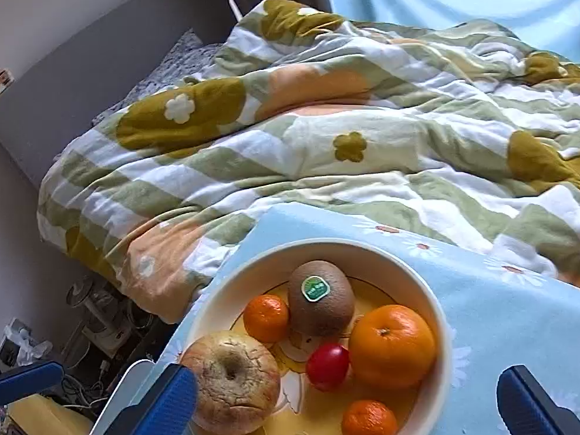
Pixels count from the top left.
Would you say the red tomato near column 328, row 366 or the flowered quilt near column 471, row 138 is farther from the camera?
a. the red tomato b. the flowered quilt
b
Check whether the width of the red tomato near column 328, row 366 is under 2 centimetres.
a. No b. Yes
a
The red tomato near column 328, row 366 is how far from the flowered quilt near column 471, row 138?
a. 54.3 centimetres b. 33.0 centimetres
a
